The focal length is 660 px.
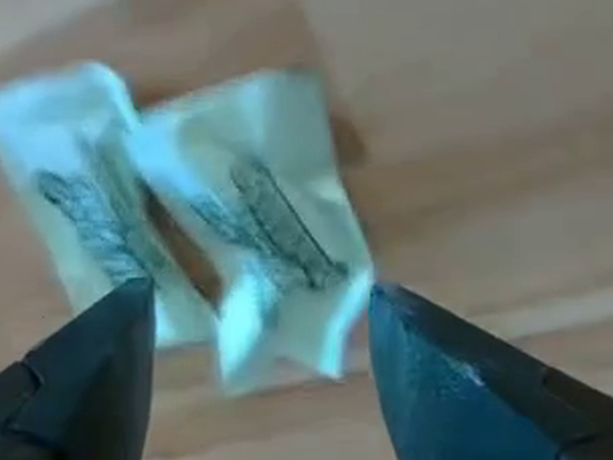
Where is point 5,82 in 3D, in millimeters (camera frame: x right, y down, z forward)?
(-54, -27, 111)

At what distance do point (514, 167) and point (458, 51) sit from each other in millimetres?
22

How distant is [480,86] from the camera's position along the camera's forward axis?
10.4 centimetres

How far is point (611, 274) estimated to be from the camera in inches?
4.73

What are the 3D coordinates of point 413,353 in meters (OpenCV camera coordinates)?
(0.014, 0.016, 0.091)

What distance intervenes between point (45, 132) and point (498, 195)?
0.261 feet

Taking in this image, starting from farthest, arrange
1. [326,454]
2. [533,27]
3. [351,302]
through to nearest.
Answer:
[326,454], [351,302], [533,27]

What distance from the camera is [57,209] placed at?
119 mm

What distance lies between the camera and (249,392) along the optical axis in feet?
0.483

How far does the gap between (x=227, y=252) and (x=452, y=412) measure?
4.8 centimetres

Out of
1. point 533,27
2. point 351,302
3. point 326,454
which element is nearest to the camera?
point 533,27

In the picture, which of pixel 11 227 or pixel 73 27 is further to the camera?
pixel 11 227

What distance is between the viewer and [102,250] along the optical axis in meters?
0.120

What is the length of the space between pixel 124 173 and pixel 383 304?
0.049 meters

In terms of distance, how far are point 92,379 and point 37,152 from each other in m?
0.061

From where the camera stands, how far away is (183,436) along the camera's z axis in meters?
0.159

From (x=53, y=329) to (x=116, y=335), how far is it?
2.77 inches

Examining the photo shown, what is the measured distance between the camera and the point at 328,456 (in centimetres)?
15.5

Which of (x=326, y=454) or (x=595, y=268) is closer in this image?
(x=595, y=268)

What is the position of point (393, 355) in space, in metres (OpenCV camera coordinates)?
(0.012, 0.018, 0.099)

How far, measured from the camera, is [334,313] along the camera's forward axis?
0.389 feet

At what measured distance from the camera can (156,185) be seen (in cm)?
11.0
